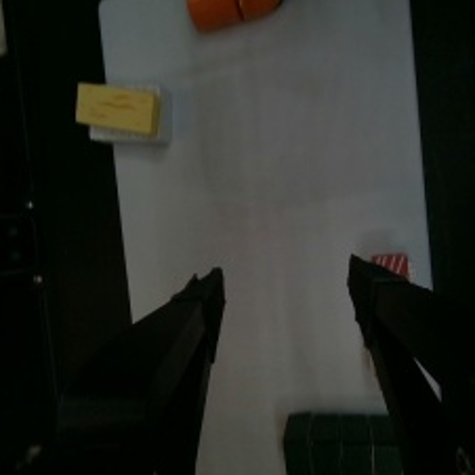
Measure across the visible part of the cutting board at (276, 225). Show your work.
True size ≈ 27.3 cm
Edge pixels: (121, 239), (425, 213)
Apparent size = √((425 − 121)² + (239 − 213)²) = 305 px
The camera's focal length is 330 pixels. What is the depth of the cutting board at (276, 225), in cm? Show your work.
Depth = focal length × true size / apparent size = 330 × 27.3 / 305 = 29.5 cm
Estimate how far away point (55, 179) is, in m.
0.328
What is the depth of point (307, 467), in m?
0.266
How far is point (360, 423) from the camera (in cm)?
27.3
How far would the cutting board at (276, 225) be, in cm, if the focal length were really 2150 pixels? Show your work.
Depth = focal length × true size / apparent size = 2150 × 27.3 / 305 = 192.4 cm
